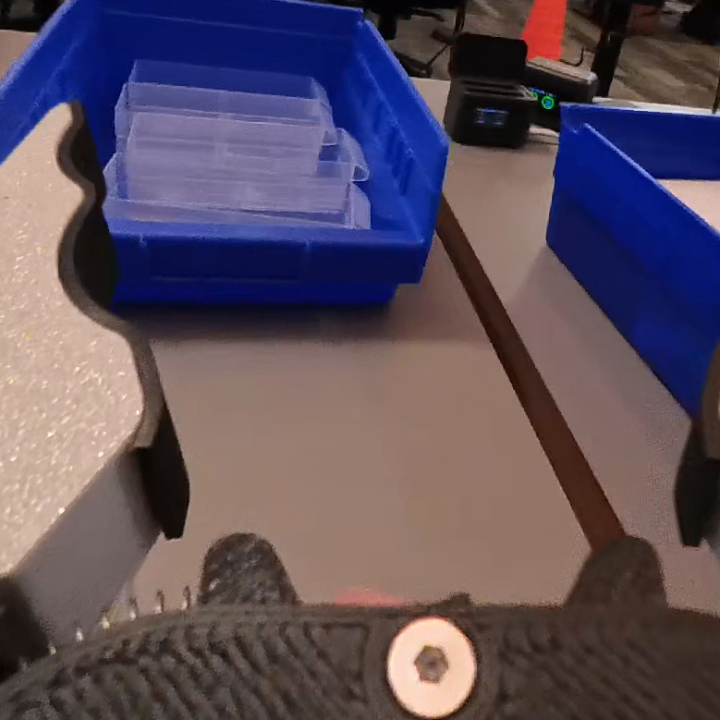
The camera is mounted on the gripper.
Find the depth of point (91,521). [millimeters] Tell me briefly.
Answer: Somewhere near 73 millimetres.
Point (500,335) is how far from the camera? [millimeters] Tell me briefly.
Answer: Looks like 427 millimetres.
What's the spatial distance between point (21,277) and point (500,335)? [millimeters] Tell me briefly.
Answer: About 357 millimetres.
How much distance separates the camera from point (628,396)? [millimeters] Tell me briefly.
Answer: 400 millimetres or so.
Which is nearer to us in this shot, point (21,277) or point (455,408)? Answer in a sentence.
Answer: That would be point (21,277).
